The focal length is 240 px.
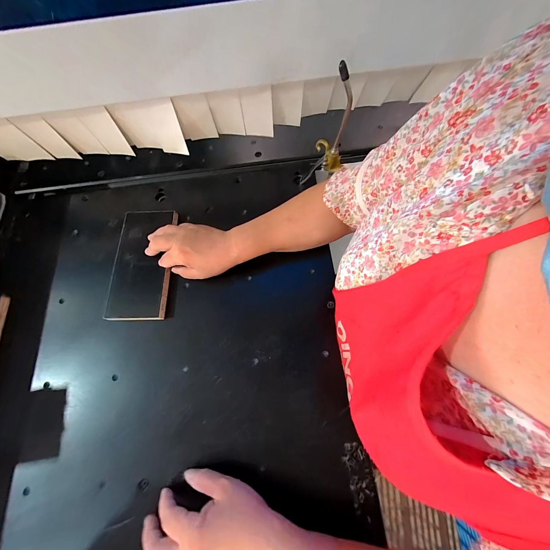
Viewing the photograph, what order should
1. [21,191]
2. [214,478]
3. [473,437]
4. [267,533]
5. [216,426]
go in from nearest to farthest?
[473,437], [267,533], [214,478], [216,426], [21,191]

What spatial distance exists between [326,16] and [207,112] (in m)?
0.21

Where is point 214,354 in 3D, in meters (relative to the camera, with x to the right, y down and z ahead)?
(-0.090, 0.118, 0.365)

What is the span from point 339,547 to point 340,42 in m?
0.56

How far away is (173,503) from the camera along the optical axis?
0.933 feet

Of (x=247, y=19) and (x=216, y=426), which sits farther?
(x=216, y=426)

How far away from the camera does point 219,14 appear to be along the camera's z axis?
0.821 feet

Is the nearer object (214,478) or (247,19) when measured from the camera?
(247,19)

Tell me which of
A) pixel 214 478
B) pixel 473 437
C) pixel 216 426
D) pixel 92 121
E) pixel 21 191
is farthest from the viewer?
pixel 21 191

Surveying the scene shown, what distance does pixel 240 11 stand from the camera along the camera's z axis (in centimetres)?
25.3

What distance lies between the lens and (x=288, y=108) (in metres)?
0.41

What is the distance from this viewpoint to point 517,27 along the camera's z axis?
1.032 feet

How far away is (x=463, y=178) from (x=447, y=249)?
5.3cm

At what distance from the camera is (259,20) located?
10.45 inches

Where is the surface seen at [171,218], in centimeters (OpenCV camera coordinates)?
(-18.6, -10.1, 44.0)

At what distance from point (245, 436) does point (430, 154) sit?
38.8 centimetres

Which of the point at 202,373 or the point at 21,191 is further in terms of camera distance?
the point at 21,191

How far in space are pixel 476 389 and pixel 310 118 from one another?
0.49m

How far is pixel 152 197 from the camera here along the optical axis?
1.586ft

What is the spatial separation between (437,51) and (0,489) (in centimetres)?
102.4

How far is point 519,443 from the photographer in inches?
5.29

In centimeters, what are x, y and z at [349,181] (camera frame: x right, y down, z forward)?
(10.0, -12.6, 33.1)

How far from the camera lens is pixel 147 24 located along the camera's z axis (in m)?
0.24
